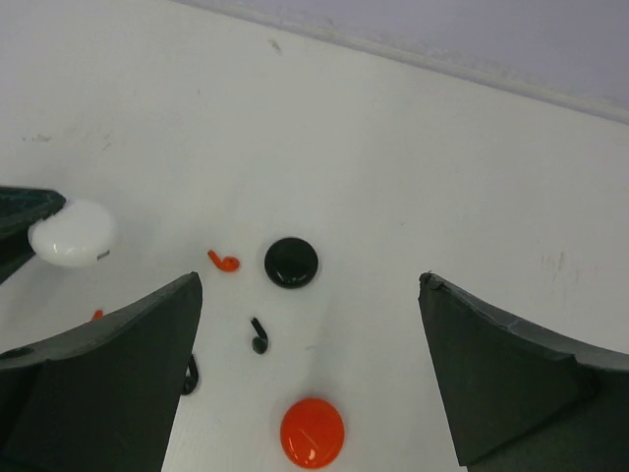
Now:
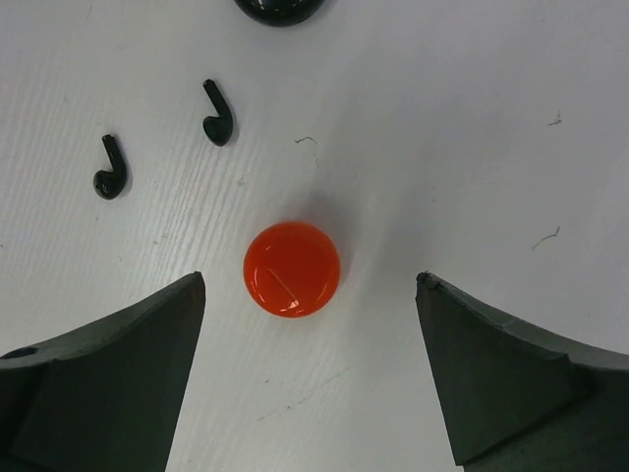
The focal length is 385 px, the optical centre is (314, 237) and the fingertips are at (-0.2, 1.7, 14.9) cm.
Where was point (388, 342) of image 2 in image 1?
out of view
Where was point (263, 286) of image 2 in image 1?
[295, 444]
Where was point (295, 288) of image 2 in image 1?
[317, 442]
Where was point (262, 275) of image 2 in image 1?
[295, 435]
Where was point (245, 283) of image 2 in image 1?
[281, 445]
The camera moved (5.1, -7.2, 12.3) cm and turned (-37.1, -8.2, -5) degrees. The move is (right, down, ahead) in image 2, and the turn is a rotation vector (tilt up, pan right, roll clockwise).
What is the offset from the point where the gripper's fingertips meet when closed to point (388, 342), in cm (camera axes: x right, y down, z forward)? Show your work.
In image 1: out of view, so can't triangulate
Depth ≈ 21.4 cm
Right of the camera = (x - centre x) * depth / focal length = (388 - 314) * 21.4 / 385 = 4.1 cm
Down from the camera = (y - centre y) * depth / focal length = (342 - 237) * 21.4 / 385 = 5.8 cm
From the fingertips = (right, down, depth) - fingertips = (4.1, 5.8, 21.4) - (-0.2, 1.7, 14.9) = (4.3, 4.1, 6.5) cm
Between the fingers? no
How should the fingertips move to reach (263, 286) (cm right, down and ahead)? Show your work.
In image 1: (295, 444)
Lens distortion: small
Corrected for the turn = (295, 444) rotated by (37.1, 8.2, 5) degrees = (346, 177)
Parallax in y = 177 - 286 = -109 px
Pixels from centre = 177 - 237 = -60 px
Depth = (focal length * move down - pixels from centre * move ahead) / parallax = (385 * (-7.2) - (-60) * 12.3) / (-109) = (-2772 - (-738)) / (-109) = -2034 / (-109) = 18.7 cm
Right of the camera = (x - centre x) * depth / focal length = (263 - 314) * 18.7 / 385 = -2.5 cm
Down from the camera = (y - centre y) * depth / focal length = (286 - 237) * 18.7 / 385 = 2.4 cm
From the fingertips = (right, down, depth) - fingertips = (-2.5, 2.4, 18.7) - (-0.2, 1.7, 14.9) = (-2.3, 0.7, 3.8) cm
Between the fingers? no
